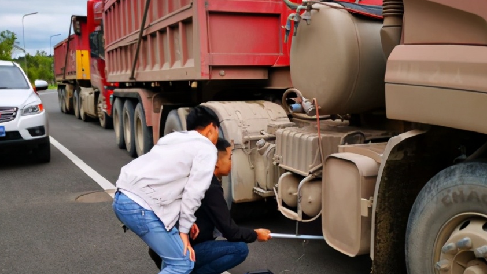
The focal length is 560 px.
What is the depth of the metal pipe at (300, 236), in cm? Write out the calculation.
Edge pixels: (270, 235), (324, 238)
Real size ≈ 39.3 cm
Size in pixels = sqrt((324 - 270)^2 + (238 - 235)^2) = 54 px
Distance from the camera = focal length * real size / size in pixels = 560 * 39.3 / 54 = 407.6 cm
